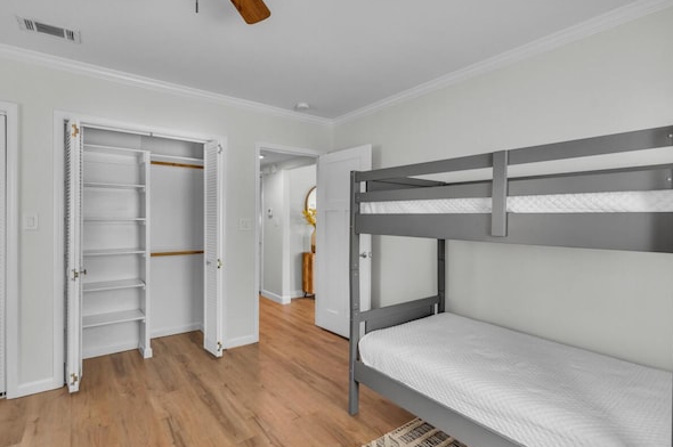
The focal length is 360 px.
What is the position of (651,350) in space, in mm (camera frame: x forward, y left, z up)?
(2063, -1750, -706)

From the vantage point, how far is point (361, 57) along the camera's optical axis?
2693mm

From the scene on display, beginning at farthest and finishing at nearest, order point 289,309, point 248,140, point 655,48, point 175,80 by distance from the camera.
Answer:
point 289,309, point 248,140, point 175,80, point 655,48

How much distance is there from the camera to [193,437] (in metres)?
2.15

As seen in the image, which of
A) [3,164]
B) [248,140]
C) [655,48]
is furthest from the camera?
[248,140]

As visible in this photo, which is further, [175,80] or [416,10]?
[175,80]

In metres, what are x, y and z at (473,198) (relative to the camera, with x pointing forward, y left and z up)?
(1.80, -0.68, 0.12)

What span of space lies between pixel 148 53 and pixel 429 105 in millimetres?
2289

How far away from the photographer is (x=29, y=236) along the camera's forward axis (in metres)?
2.59

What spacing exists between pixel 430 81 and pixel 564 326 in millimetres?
2151

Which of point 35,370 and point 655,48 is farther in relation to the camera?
point 35,370

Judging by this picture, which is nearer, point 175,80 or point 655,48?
point 655,48

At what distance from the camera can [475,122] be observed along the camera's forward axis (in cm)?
290

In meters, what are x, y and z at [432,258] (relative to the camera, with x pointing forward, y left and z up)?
(3.22, -0.85, -0.31)

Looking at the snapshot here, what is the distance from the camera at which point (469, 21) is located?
222 cm

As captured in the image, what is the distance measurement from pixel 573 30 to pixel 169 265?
13.4 feet

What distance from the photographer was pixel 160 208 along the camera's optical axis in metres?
3.92

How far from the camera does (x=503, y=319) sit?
8.93ft

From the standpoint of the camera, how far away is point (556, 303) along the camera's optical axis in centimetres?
243

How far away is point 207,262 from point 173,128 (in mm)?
1301

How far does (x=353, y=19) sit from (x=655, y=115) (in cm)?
179

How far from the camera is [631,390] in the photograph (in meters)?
1.67

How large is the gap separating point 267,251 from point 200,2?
4294mm
